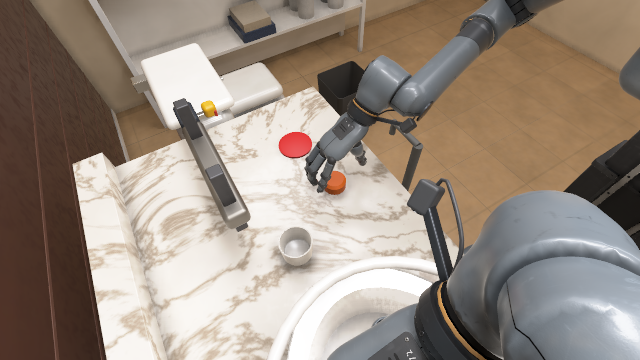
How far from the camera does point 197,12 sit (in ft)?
6.575

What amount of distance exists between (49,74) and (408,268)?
1.665 metres

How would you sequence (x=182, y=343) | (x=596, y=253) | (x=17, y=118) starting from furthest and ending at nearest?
1. (x=17, y=118)
2. (x=182, y=343)
3. (x=596, y=253)

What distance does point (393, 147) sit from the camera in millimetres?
1998

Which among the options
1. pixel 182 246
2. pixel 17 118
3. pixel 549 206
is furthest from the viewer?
pixel 17 118

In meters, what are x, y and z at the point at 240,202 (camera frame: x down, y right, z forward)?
(0.039, -0.137, 0.563)

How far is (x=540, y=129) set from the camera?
2.040 meters

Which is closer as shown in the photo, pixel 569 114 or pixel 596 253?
pixel 596 253

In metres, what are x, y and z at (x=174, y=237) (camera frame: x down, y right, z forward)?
(0.129, -0.327, 0.736)

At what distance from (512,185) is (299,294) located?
1.612 metres

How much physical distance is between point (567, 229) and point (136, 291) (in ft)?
2.203

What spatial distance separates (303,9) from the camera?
83.06 inches

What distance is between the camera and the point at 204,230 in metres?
0.744

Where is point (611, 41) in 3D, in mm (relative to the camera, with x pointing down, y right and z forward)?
(-960, 2021, 2270)

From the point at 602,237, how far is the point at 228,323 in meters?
0.621

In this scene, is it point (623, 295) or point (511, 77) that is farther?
point (511, 77)

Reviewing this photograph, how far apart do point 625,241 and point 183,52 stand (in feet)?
3.873

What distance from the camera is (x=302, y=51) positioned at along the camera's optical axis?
8.548ft

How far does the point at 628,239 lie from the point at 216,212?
730 millimetres

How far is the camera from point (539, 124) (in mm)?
2064

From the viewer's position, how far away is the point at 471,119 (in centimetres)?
211.0

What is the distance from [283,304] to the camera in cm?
64.4

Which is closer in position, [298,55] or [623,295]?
[623,295]
